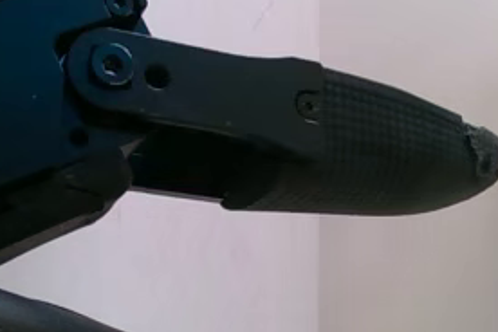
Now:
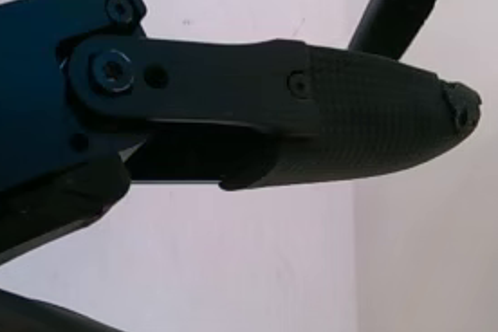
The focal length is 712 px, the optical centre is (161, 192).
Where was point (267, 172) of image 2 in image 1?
on the gripper
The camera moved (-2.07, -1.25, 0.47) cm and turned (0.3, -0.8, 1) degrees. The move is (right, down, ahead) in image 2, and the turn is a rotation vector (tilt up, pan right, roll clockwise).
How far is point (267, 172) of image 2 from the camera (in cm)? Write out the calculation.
Same point in image 1: it moves with the camera, so can't triangulate
Estimated depth ≈ 10.4 cm
